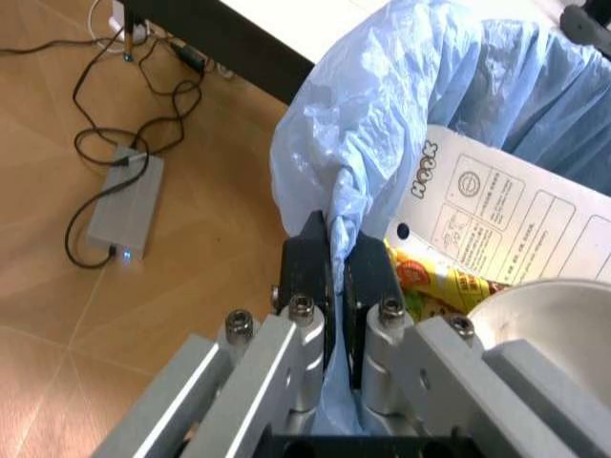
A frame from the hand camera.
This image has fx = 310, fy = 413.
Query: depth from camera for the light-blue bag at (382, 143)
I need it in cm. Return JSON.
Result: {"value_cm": 10.7}
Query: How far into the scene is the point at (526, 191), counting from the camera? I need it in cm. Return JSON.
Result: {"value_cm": 14.9}
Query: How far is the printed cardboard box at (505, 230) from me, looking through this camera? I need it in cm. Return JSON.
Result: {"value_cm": 15.5}
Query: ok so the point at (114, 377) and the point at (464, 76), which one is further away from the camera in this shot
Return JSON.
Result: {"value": "point at (114, 377)"}
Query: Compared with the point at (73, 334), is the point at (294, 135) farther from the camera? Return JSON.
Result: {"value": false}
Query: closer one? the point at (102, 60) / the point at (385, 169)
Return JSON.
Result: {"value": "point at (385, 169)"}
